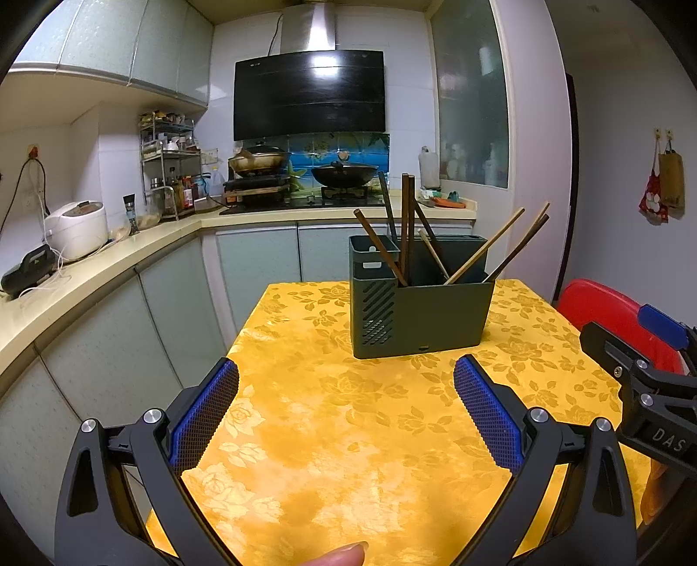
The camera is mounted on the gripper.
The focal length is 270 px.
(1) Need depth of the point at 263,504 from the camera.
A: 10.1 centimeters
B: 17.4 centimeters
C: 30.1 centimeters
Solution: B
(2) At what distance from the camera does the point at 340,219 appear?
A: 192.8 centimeters
B: 103.5 centimeters
Solution: B
(3) Which is more close to camera, the point at 463,303 or the point at 312,222?
A: the point at 312,222
B: the point at 463,303
Solution: B
(4) The point at 152,168 or the point at 379,509, farther from camera?
A: the point at 379,509
B: the point at 152,168
Solution: B
(5) What's the camera's distance to the point at 368,316?
A: 70.1 centimeters
B: 35.2 centimeters
Solution: B
(6) What's the spatial distance between the point at 463,303 and the point at 368,316?
A: 43.4 centimeters
B: 29.5 centimeters
C: 13.6 centimeters
D: 20.1 centimeters
Solution: C
